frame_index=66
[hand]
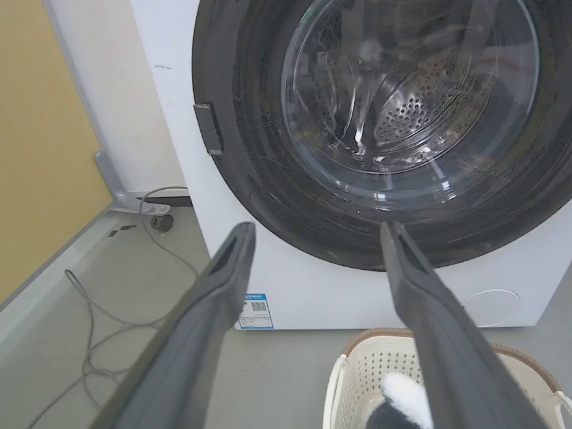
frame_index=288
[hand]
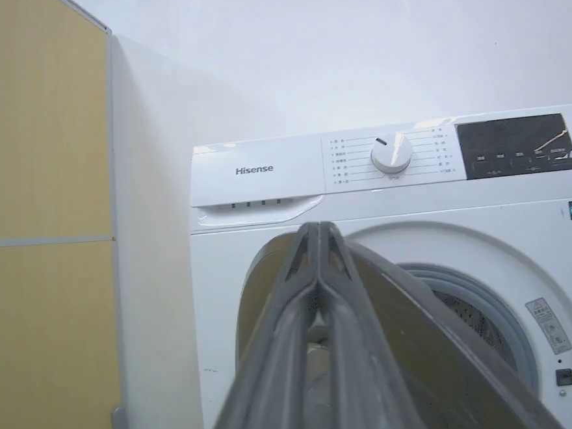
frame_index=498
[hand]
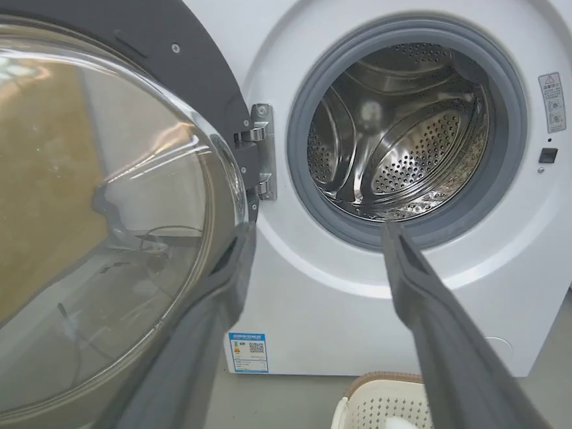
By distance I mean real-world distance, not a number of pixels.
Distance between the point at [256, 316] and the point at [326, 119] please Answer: Roughly 19.4 inches.
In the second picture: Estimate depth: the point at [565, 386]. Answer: Roughly 14.8 inches.
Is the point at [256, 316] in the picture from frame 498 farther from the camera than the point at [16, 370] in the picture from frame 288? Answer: No.
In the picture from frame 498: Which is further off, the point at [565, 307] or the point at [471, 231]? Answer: The point at [565, 307].
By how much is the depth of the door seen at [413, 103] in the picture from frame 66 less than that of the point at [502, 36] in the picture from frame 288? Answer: 17.7 inches.
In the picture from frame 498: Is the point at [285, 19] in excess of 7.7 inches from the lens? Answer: Yes.
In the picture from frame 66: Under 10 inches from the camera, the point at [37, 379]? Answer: No.
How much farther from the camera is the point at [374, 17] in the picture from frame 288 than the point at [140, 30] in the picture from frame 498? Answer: 26.5 inches.
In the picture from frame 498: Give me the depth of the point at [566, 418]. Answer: Roughly 20.5 inches.
